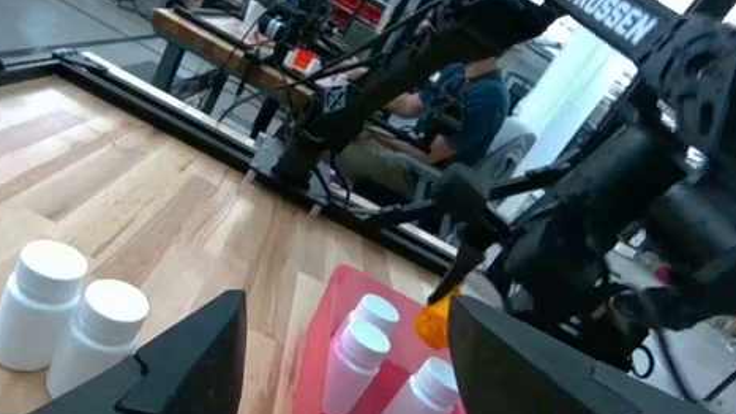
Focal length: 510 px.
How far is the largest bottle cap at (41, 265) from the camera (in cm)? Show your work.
Physical size ≈ 3.3 cm
Edge pixels: (20, 258), (80, 280)
Size in the image = sqrt((80 - 20)^2 + (280 - 258)^2) = 64 px
Depth = focal length * physical size / size in the image = 510 * 3.3 / 64 = 26.3 cm
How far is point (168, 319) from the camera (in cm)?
40.2
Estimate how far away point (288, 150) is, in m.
0.758
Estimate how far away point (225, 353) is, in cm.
8.6
